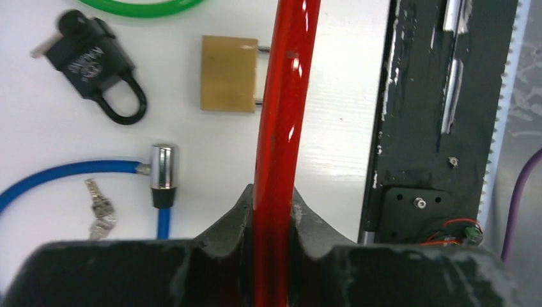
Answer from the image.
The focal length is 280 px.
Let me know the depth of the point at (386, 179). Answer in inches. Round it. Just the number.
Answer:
11
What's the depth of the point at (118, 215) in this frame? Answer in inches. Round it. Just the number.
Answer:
11
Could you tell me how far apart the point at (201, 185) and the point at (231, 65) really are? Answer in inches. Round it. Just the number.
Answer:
5
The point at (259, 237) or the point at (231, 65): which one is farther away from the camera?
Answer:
point at (231, 65)
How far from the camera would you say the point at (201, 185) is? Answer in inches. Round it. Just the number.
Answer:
11
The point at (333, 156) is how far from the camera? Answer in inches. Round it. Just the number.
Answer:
11
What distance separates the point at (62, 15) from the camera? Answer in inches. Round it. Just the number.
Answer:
10
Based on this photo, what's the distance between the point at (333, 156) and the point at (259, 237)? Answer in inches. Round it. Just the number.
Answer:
8
